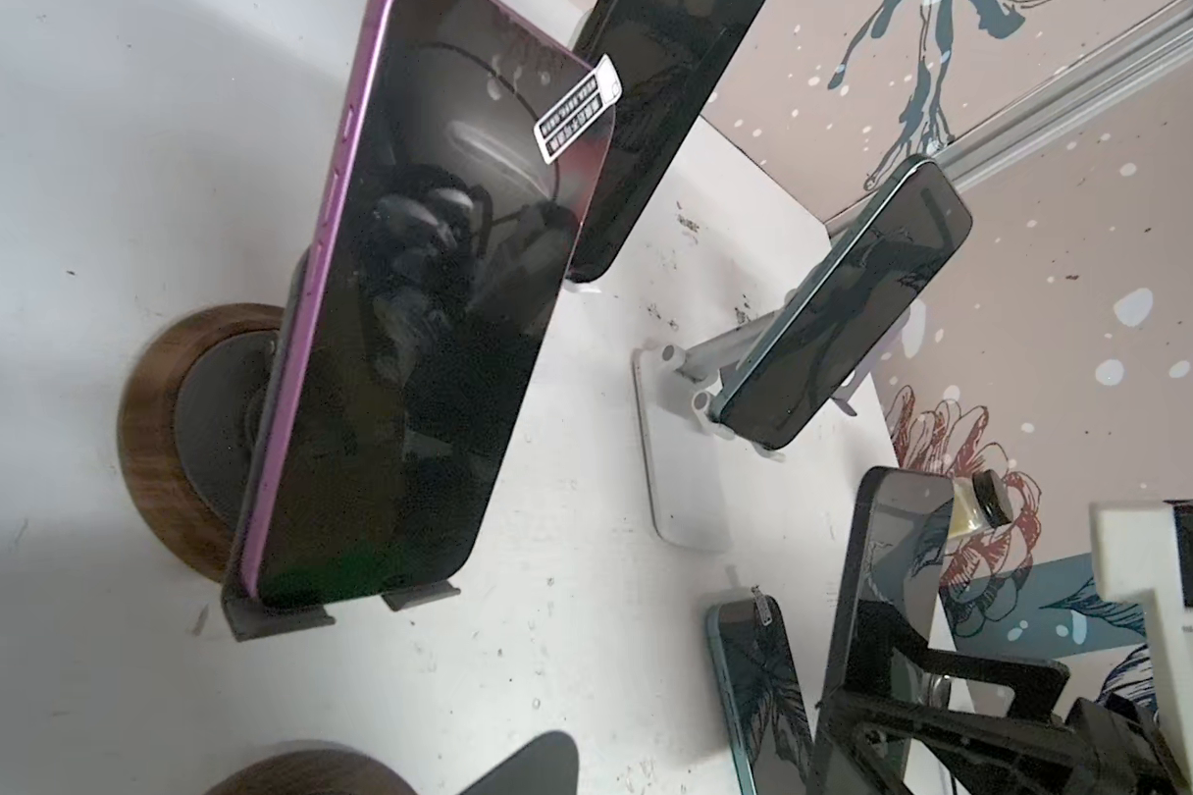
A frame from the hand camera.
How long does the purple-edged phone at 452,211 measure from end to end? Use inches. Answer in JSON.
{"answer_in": 5.7}
